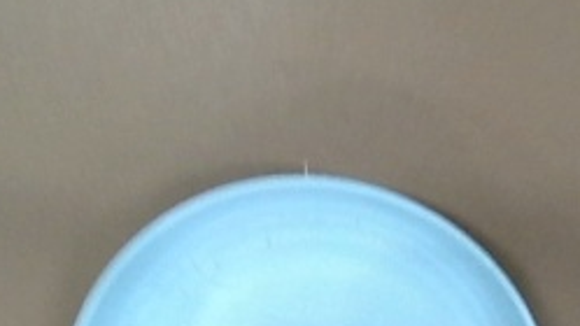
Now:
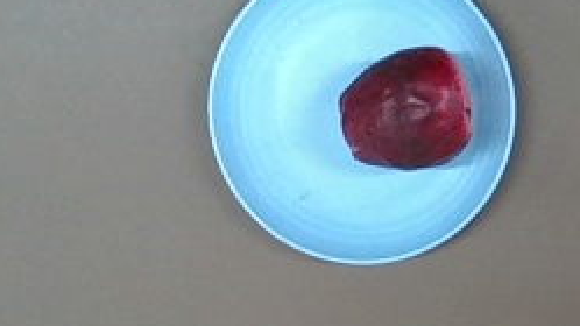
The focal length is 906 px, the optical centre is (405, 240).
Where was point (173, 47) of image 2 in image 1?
[61, 207]
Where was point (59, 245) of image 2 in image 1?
out of view
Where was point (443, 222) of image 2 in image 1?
out of view
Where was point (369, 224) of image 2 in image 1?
out of view
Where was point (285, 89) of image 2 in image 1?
out of view
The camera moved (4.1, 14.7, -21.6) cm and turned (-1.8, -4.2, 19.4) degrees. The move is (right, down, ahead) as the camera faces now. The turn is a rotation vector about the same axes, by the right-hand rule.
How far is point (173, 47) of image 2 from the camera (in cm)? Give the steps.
In image 1: (61, 207)
Lens distortion: small
Without the rotation = (61, 207) rotated by (1.8, 4.2, -19.4) degrees = (138, 283)
Shift in y = 283 - 47 = 236 px
Pixels from centre = 283 - 240 = 43 px
Depth = (focal length · move down - pixels from centre · move ahead) / shift = (906 · 14.7 - 43 · (-21.6)) / 236 = (13318.2 - (-928.8)) / 236 = 14247 / 236 = 60.4 cm
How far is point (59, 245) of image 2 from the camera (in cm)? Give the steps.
In image 1: out of view, so can't triangulate
Depth ≈ 63.3 cm
